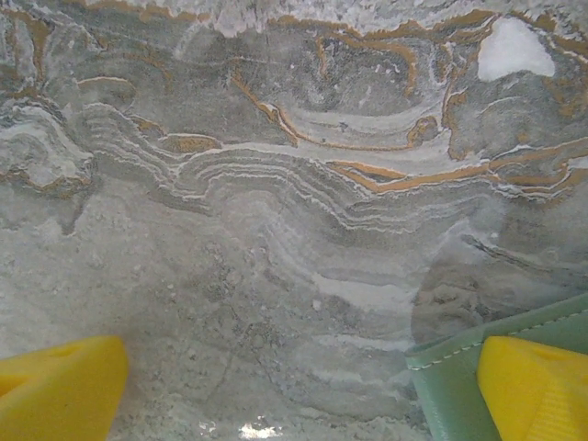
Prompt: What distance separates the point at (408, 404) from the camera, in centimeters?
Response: 10.1 cm

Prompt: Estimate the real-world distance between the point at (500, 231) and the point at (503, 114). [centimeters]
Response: 3.3 cm

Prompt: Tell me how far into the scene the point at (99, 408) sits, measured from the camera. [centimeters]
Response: 8.2 cm

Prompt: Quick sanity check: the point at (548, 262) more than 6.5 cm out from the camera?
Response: yes

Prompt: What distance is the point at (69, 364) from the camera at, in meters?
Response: 0.073 m

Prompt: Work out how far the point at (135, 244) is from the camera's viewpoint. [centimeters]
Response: 10.1 cm

